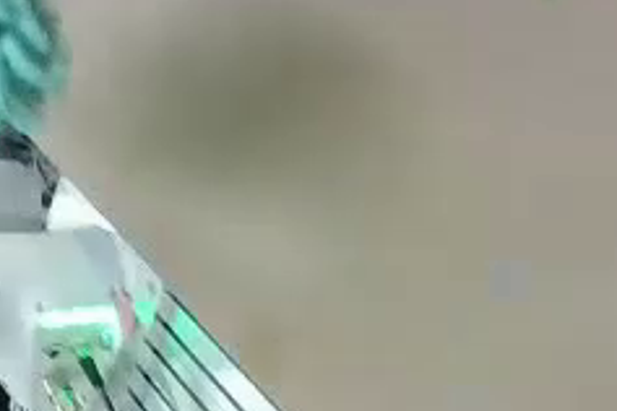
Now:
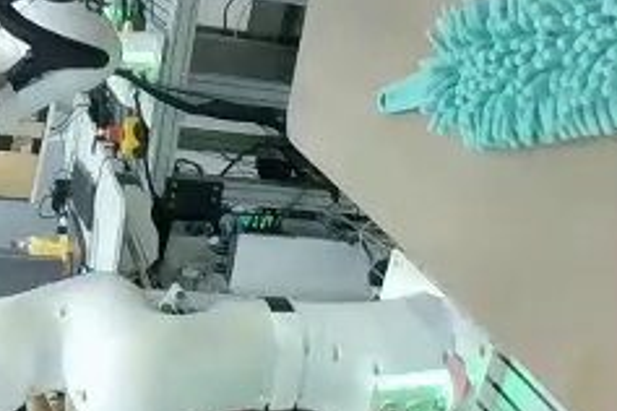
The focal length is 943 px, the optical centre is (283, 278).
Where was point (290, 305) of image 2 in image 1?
out of view
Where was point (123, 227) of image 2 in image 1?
out of view
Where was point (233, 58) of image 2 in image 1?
out of view
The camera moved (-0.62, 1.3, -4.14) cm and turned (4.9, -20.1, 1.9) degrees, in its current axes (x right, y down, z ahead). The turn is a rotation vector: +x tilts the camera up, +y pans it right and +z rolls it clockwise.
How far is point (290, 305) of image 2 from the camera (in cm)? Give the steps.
Same point in image 1: out of view, so can't triangulate
Depth ≈ 93.8 cm
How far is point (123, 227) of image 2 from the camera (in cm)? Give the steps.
Same point in image 1: out of view, so can't triangulate
Depth ≈ 227.7 cm
